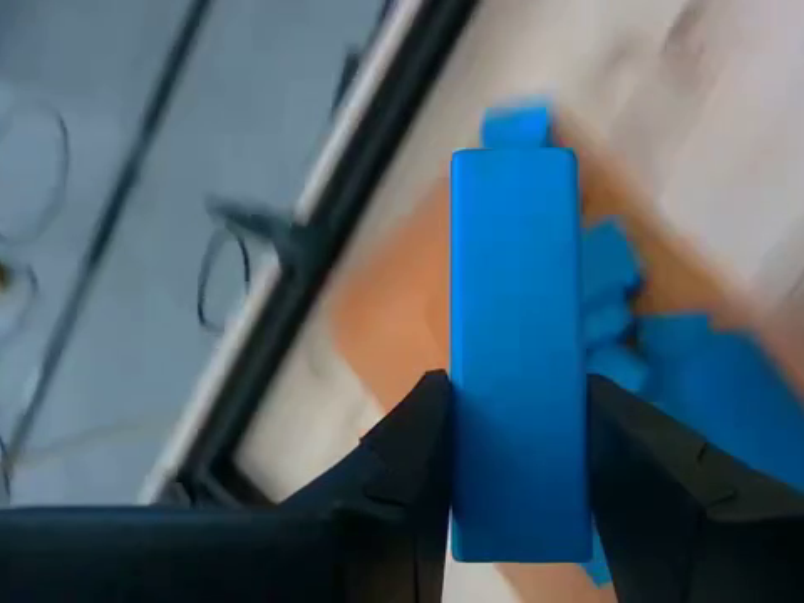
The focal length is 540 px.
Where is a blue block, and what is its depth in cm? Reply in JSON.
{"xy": [520, 484], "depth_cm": 8.9}
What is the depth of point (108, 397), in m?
1.434
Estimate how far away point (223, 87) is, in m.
1.335
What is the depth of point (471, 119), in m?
0.282
